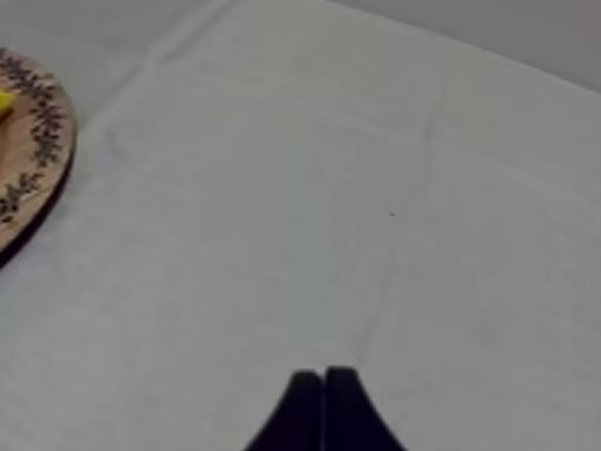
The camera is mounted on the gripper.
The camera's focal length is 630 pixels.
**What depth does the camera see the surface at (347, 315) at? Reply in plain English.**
Its depth is about 0.336 m.

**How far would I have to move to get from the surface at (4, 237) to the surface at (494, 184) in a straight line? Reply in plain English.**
0.329 m

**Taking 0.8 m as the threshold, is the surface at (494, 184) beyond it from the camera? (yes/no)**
no

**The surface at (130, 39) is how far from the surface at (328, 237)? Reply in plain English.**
0.261 m or so.

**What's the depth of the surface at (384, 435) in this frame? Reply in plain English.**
0.085 m, roughly.

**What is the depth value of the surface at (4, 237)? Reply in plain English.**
Somewhere near 0.318 m.

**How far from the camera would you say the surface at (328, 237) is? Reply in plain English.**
I'd estimate 0.376 m.

